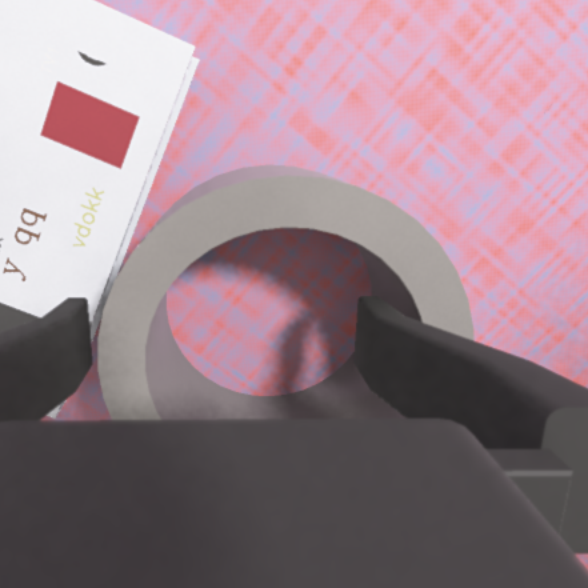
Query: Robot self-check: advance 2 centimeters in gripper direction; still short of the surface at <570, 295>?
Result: Yes
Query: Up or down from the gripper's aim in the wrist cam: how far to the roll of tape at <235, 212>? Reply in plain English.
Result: It's 3.7 centimeters up.
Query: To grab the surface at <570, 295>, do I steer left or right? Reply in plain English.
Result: The surface at <570, 295>? right.
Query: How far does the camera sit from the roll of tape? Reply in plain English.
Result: Estimated at 11.6 centimeters.
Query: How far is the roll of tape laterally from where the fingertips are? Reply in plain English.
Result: From here, 0.3 centimeters right.
